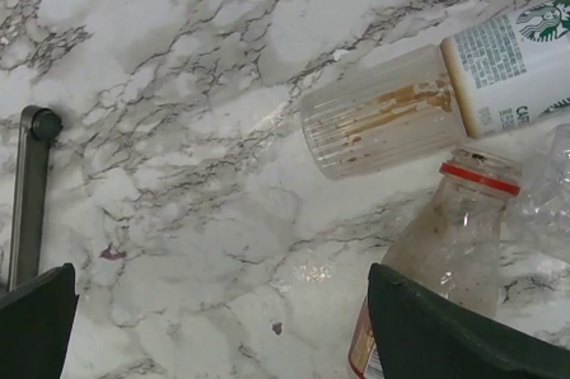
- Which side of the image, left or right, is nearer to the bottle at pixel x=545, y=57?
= right
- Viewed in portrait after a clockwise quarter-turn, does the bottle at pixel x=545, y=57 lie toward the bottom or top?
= bottom
